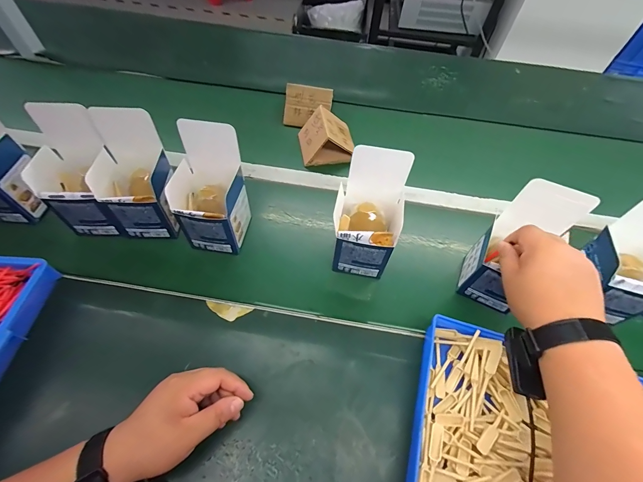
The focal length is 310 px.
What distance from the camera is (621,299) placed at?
1.377ft

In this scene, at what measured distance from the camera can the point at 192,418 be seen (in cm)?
30.9

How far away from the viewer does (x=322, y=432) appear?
36.9cm

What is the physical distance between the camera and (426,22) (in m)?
1.77

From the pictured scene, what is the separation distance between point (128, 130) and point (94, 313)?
27.8 centimetres

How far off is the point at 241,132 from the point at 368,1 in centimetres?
197.4

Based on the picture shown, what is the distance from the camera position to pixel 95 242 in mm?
513

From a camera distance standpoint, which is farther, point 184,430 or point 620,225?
point 620,225

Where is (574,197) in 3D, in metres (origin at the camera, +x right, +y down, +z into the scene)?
(0.311, -0.053, 0.377)

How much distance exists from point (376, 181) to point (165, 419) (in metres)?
0.37

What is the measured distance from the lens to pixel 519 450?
32.4cm

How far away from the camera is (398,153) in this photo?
392 mm

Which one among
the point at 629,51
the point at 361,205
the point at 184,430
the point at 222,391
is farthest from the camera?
the point at 629,51

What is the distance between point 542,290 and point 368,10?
8.520ft

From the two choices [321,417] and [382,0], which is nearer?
[321,417]

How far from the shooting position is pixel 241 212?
1.594 feet

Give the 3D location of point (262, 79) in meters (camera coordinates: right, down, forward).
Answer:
(-0.199, -0.544, 1.030)

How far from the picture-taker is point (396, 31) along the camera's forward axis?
1990 millimetres

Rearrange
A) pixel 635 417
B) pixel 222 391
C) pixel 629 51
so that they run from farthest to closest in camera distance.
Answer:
pixel 629 51
pixel 222 391
pixel 635 417

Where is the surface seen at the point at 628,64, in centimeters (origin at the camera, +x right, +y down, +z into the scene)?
(177.5, -102.2, 177.0)

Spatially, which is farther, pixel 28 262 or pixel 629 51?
pixel 629 51

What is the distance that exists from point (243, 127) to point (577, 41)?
2.03 metres

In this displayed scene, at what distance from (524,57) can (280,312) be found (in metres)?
2.25
